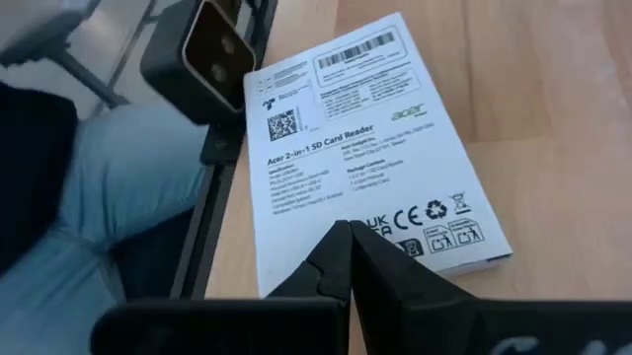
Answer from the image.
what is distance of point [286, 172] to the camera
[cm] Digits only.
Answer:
12.9
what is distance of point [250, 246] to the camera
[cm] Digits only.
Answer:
12.9
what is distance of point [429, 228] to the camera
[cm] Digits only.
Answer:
10.3
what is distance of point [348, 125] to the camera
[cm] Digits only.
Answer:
12.9
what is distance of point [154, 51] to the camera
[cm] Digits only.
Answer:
14.0
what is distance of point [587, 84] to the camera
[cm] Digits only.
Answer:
11.3
